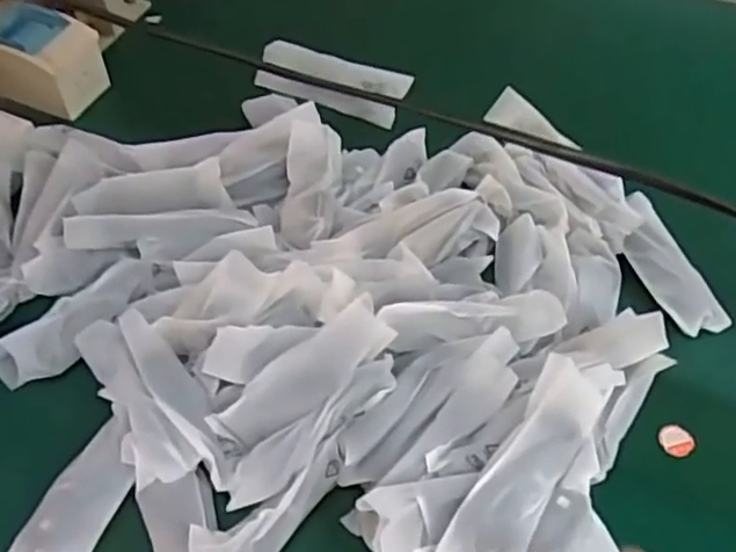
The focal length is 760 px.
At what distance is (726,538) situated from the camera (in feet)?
1.921

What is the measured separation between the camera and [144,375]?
54.7 cm

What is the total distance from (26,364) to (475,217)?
0.369 m

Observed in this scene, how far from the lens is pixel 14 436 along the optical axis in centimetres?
60.2

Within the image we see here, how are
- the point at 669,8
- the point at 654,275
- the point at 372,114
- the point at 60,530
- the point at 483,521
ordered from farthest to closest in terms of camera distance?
the point at 669,8 > the point at 372,114 > the point at 654,275 > the point at 60,530 > the point at 483,521

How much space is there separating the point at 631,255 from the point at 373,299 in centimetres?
23.9

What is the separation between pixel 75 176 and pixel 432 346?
0.364 meters

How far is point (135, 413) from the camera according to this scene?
0.534m

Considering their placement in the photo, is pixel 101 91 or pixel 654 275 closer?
pixel 654 275

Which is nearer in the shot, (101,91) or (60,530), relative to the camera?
(60,530)

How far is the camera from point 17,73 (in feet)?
2.465

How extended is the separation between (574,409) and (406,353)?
12.2 centimetres

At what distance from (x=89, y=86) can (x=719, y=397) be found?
65.4 cm

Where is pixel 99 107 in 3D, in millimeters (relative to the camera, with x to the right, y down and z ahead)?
(-280, -176, 788)

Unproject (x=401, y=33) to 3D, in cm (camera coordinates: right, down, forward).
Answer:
(3.6, -25.9, 80.5)

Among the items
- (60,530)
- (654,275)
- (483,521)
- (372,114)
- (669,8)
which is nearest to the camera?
(483,521)

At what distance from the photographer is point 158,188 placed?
64.1 cm

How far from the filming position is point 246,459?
52.6 cm

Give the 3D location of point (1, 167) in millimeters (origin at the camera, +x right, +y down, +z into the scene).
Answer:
(-331, -98, 683)

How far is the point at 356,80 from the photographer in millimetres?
776

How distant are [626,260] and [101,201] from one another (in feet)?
1.484

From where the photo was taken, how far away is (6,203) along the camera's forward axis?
2.213ft

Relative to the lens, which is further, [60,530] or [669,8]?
[669,8]
